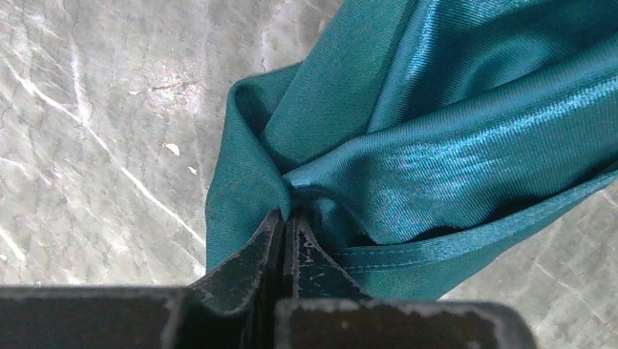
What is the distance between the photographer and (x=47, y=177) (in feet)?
0.544

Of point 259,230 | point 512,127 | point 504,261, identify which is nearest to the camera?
point 512,127

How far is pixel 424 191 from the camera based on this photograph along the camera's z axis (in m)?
0.114

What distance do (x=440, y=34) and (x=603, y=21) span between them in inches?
1.62

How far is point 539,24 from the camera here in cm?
10.6

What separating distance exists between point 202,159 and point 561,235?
130 mm

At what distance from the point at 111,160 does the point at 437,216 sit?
12.1 centimetres

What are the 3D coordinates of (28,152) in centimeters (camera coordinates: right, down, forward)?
(-11.2, -0.9, 16.2)

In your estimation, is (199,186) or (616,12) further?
(199,186)

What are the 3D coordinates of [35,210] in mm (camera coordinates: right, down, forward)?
(-117, 15, 174)

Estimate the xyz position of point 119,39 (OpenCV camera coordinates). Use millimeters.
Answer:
(-64, -45, 137)

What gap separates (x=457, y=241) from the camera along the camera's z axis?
120mm

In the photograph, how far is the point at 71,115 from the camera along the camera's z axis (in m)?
0.152

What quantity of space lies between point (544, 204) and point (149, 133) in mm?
131

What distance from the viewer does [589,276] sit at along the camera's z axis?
0.486ft

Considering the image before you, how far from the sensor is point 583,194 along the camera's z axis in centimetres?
11.5

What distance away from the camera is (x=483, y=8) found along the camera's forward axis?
10.3cm

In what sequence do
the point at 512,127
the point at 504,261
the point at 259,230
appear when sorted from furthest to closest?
the point at 504,261, the point at 259,230, the point at 512,127

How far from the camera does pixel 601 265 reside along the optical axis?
146mm

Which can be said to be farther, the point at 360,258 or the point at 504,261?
the point at 504,261

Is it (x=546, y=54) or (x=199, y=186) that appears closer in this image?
(x=546, y=54)

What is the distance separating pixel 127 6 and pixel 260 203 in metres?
0.077

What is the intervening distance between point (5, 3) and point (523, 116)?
0.543ft
